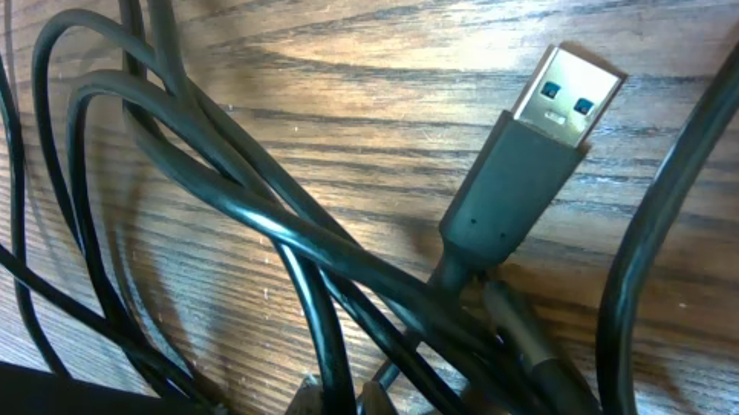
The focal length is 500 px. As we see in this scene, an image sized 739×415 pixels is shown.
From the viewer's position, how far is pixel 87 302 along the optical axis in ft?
0.627

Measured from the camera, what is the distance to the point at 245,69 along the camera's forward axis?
12.3cm

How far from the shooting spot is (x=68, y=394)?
11.0 cm

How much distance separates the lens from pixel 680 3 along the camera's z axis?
0.253 feet

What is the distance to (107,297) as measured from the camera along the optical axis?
172 mm

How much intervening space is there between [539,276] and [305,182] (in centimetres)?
5.8

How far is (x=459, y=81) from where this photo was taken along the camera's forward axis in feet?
0.317

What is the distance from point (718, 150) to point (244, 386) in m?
0.135

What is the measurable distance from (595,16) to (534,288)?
0.050m

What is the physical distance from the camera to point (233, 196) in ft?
0.267

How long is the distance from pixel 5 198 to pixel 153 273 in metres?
0.100

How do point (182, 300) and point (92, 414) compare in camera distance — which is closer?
point (92, 414)

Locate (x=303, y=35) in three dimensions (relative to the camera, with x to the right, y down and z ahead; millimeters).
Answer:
(-15, -39, 112)

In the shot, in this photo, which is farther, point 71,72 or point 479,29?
point 71,72

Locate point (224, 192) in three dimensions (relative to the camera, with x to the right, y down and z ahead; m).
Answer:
(-0.024, -0.003, 0.082)

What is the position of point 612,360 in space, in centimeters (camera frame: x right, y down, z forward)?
(4.2, 2.7, 8.7)

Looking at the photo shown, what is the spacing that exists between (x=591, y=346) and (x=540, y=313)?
0.011m

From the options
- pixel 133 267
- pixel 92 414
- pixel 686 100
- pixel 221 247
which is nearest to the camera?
pixel 686 100

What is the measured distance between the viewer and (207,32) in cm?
12.7

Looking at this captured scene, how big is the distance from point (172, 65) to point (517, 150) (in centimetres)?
6.9

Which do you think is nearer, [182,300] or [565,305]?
[565,305]

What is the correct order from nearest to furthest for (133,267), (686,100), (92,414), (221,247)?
(686,100), (92,414), (221,247), (133,267)

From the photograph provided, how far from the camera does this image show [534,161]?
0.294 feet
